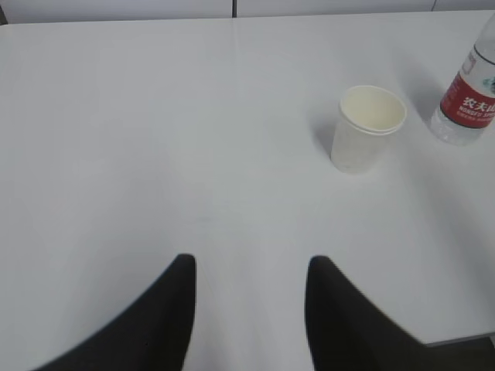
* **fingertips to the cup near (366, 127) along approach axis:** 11.2 inches.
* **measured fingertip distance to the bottle near (467, 101):** 16.9 inches.
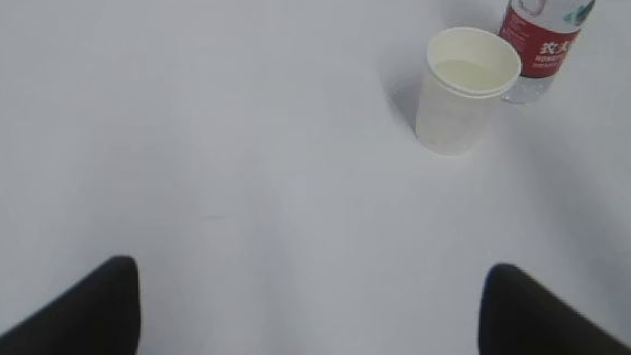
* **fingertips to the cup along approach axis:** 11.4 inches.
